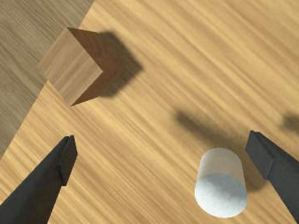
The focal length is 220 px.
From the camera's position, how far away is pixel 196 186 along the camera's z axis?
0.14 meters

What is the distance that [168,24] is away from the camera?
0.16 metres

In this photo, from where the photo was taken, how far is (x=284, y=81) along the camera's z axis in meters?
0.14

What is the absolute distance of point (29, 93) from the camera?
1.21m

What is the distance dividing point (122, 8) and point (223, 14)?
0.07 m

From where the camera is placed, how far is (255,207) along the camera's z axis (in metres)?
0.17

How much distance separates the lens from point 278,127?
0.15 metres

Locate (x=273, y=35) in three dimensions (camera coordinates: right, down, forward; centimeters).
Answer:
(7.9, -5.0, 13.9)

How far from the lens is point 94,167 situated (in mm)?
212

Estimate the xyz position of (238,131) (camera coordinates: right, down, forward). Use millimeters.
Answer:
(66, 15, 161)

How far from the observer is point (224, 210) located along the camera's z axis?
0.14 metres

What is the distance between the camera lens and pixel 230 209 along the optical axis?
13.6 centimetres

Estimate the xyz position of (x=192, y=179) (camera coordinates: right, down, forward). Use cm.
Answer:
(3.6, 5.6, 18.2)

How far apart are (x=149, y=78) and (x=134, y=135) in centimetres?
5.2

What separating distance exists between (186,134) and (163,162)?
0.03 metres

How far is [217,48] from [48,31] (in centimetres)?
113.6
